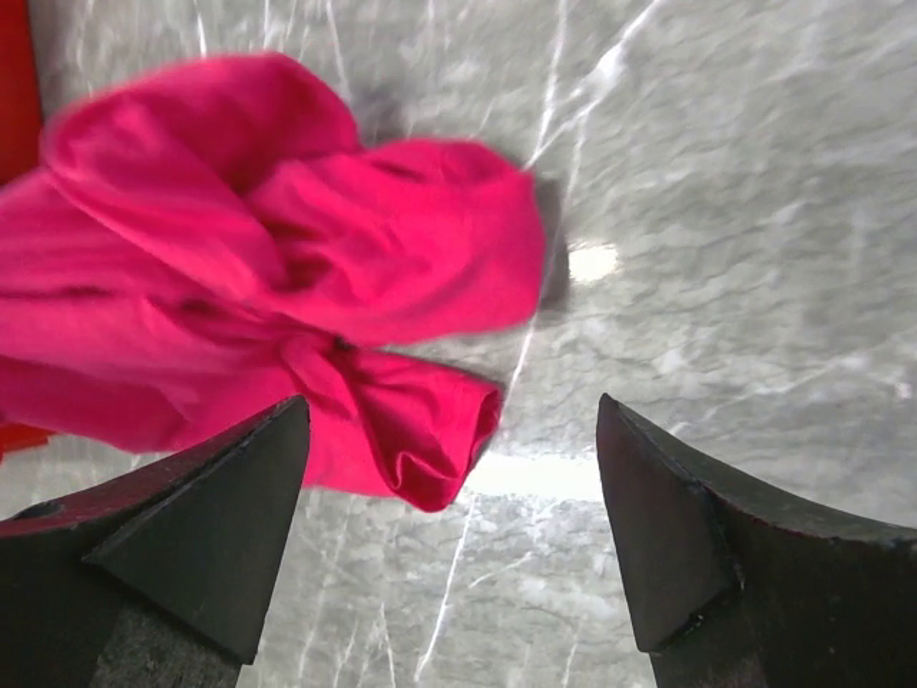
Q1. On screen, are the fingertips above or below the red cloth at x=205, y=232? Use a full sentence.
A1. The fingertips appear below the red cloth at x=205, y=232 in the frame.

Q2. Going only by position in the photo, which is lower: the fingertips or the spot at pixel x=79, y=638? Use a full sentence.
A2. The spot at pixel x=79, y=638 is lower in the photo.

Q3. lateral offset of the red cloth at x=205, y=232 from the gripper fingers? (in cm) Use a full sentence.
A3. To be in line with the red cloth at x=205, y=232, the fingertips should slide 11.2cm to the left.

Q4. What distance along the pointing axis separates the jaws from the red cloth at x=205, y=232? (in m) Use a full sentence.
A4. Ignoring sideways offset, the red cloth at x=205, y=232 is ahead of the fingertips along the gripper's pointing direction by 0.112m.

